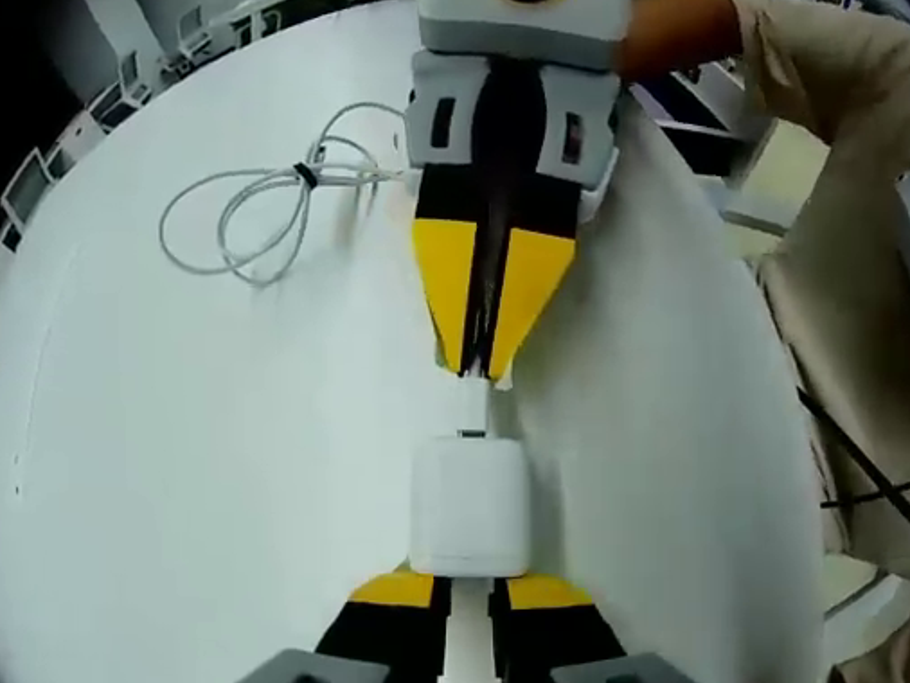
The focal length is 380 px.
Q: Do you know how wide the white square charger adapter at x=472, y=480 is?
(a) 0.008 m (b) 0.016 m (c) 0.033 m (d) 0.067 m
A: c
